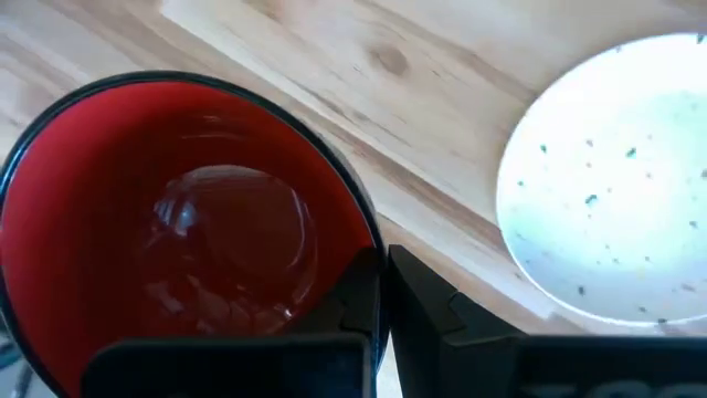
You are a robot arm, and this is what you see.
I'm trying to figure out if pixel (111, 139) or pixel (139, 31) is closer to the camera. Which? Answer in JSON. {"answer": "pixel (111, 139)"}
In this photo, does the red bowl at (189, 239) lie less than 0.07 metres from the point the shot was taken from? Answer in JSON. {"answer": false}
How much deeper does pixel (592, 69) sit in the image than pixel (250, 133) (meters)? Roughly is fine. Answer in JSON. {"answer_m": 0.13}
